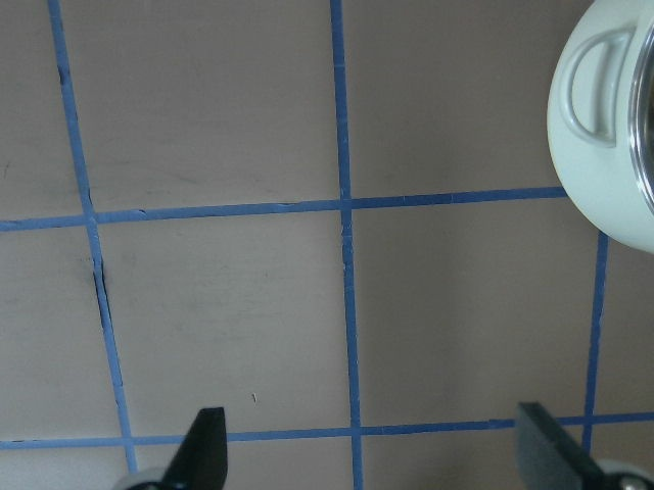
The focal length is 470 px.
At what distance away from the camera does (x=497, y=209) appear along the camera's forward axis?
43.5 cm

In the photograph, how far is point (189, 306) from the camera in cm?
45.9

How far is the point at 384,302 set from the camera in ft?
1.497

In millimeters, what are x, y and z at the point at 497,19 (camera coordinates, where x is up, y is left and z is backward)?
(190, -140, -399)

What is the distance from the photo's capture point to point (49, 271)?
452 mm

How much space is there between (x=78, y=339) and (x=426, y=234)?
35.7 cm

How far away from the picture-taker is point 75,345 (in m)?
0.470

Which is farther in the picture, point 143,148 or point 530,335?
point 530,335

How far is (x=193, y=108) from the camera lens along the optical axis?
0.418m

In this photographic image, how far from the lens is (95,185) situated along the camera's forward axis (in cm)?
43.4

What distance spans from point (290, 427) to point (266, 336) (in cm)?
10.3

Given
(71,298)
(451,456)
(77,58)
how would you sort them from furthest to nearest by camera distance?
(451,456) → (71,298) → (77,58)

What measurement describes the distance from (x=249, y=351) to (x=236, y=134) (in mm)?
211

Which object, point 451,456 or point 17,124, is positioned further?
point 451,456

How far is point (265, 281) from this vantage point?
0.453 metres

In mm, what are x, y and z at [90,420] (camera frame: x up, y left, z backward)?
(-183, 250, -489)

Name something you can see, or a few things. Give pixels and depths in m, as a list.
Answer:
- pot (604,133): 0.319 m

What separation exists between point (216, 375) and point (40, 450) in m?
0.212
